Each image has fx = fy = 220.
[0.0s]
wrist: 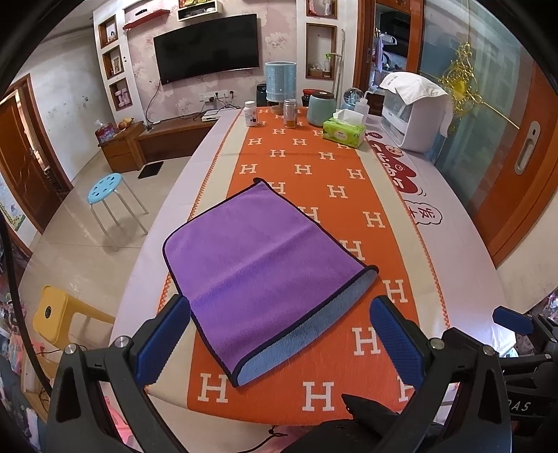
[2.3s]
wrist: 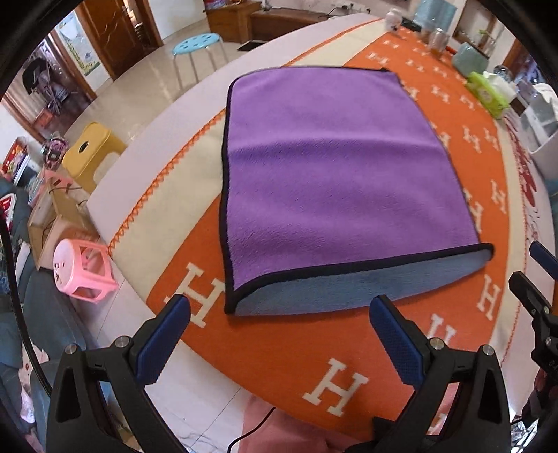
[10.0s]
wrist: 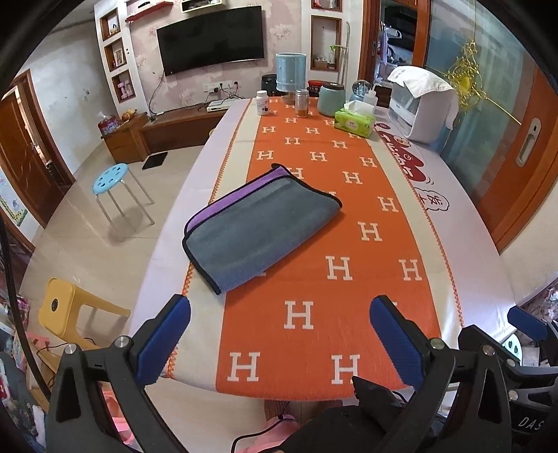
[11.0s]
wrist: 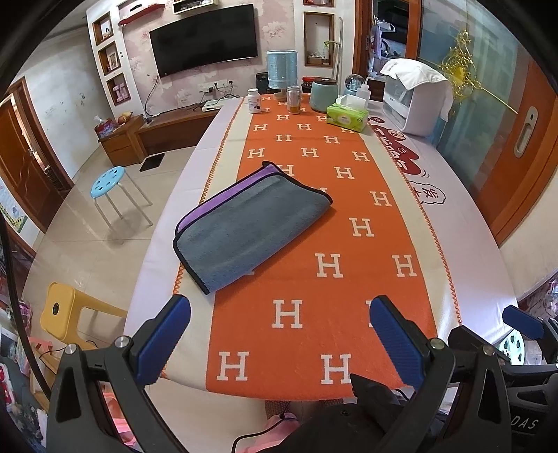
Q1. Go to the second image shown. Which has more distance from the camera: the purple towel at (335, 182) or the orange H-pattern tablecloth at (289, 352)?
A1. purple towel

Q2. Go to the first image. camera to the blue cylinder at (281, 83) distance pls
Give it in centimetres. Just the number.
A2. 73.4

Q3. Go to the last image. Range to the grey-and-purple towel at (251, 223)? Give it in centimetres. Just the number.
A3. 40.7

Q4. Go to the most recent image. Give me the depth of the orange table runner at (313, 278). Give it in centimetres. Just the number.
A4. 34.6

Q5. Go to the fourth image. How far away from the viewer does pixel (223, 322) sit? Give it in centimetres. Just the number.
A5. 30.9

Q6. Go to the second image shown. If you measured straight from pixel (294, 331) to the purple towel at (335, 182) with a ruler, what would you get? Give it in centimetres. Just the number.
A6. 14.0

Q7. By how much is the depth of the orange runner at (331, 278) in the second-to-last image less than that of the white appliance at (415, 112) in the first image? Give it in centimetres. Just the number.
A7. 17.5

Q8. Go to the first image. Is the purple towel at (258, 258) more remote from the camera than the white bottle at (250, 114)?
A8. no

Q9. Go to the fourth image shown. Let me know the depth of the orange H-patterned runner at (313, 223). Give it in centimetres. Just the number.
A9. 41.5

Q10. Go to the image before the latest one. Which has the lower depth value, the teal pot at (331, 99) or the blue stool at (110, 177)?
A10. teal pot

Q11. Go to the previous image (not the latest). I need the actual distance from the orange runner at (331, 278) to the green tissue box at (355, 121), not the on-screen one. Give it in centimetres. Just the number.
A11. 56.7

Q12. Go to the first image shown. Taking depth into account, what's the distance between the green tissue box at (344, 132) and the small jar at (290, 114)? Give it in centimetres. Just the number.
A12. 22.1

